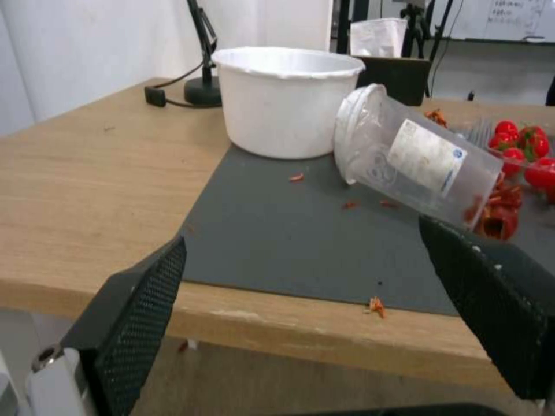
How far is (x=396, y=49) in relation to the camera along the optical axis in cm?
63.5

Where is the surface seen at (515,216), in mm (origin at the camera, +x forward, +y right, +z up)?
(245, 210, -4)

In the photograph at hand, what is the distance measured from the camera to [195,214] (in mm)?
295

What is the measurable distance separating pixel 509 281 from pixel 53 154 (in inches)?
20.30

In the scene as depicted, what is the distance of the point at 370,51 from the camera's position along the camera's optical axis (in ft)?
2.160

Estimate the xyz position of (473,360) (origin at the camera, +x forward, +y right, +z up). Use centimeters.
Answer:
(18.3, 12.9, -7.4)

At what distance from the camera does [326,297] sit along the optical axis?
0.215 metres

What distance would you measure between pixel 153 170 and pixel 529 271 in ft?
1.257

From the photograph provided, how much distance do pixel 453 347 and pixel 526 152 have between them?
333 millimetres

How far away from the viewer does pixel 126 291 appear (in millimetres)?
84

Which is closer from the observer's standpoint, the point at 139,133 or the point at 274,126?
the point at 274,126

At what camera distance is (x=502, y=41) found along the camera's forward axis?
205.5 centimetres

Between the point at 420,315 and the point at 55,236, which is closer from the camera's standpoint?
the point at 420,315

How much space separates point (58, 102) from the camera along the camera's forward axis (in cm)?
87.2

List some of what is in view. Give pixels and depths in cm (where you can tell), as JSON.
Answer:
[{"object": "white bowl", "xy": [287, 100], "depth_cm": 34.5}, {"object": "clear plastic cup", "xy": [416, 156]}]

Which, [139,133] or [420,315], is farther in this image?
[139,133]

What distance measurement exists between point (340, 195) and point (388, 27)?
45.8cm

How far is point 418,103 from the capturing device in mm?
657
